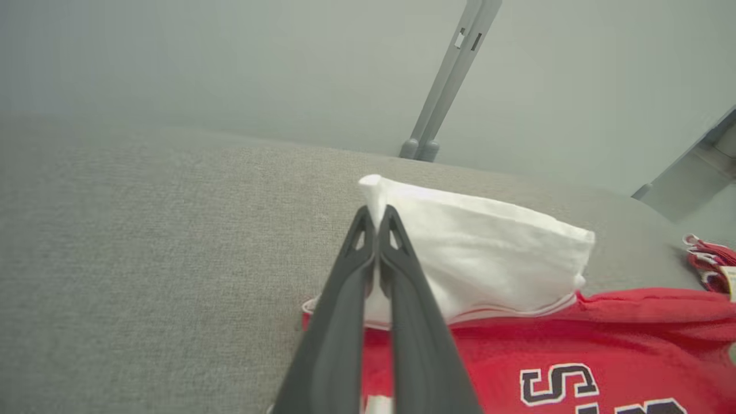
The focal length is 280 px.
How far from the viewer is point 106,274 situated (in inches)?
6.38

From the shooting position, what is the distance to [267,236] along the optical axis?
212 mm

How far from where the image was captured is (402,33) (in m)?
0.52

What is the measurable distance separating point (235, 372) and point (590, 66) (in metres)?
0.85

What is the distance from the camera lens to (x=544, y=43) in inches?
22.57

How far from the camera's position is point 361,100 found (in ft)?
1.96

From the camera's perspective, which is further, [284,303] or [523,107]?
[523,107]

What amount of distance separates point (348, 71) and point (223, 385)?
53.6 cm

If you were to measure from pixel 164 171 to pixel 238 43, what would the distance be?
1.133 feet

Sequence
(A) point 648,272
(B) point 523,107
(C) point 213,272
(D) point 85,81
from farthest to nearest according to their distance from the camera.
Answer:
(B) point 523,107 > (D) point 85,81 > (A) point 648,272 > (C) point 213,272

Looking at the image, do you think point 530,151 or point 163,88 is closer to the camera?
point 163,88

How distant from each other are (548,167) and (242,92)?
849mm

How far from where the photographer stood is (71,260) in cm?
16.2

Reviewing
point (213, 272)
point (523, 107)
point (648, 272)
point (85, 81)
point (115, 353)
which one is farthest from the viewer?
point (523, 107)

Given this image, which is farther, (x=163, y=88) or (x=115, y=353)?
(x=163, y=88)

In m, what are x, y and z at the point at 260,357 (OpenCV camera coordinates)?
(-0.060, 0.089, 0.155)

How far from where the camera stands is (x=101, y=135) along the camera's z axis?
0.25 m

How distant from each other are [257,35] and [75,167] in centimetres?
36.4

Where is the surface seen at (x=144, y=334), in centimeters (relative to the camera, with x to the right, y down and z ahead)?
(-12.1, 7.3, 14.6)

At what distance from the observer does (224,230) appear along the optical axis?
0.21 metres

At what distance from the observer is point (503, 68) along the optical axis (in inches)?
23.58

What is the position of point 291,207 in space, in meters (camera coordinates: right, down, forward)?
(-0.066, 0.007, 0.241)

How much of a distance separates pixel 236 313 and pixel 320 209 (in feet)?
0.35
